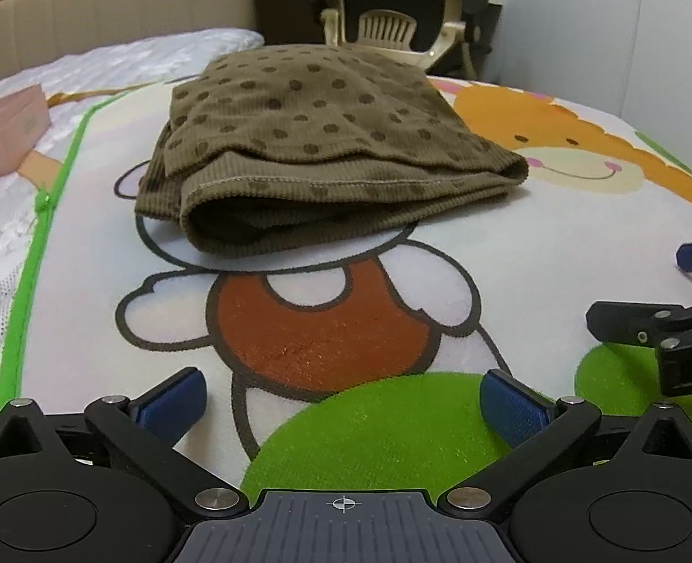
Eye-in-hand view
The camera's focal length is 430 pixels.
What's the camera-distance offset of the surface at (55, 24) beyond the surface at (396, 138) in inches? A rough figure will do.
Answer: 32 inches
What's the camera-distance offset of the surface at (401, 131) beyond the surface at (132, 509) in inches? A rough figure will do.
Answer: 8 inches
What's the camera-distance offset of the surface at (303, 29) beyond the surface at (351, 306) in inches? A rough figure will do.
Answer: 50 inches
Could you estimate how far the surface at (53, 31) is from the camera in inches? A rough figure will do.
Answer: 43 inches
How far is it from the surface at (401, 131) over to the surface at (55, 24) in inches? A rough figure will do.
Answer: 63 inches
